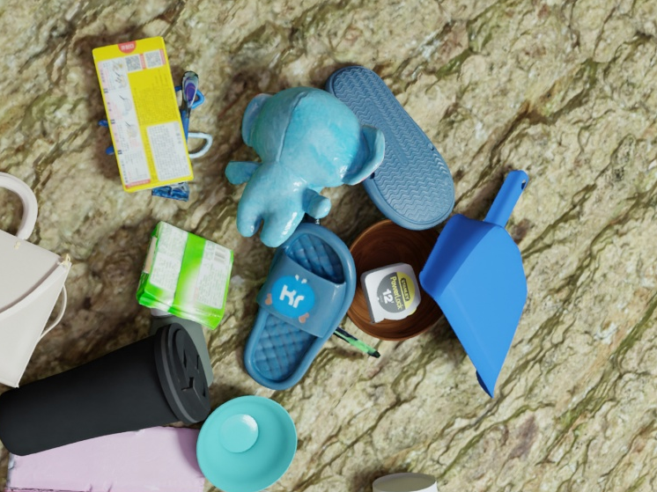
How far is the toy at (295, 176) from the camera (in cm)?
88.5
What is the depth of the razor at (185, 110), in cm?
88.2
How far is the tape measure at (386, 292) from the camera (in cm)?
93.2
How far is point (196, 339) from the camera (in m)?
0.888
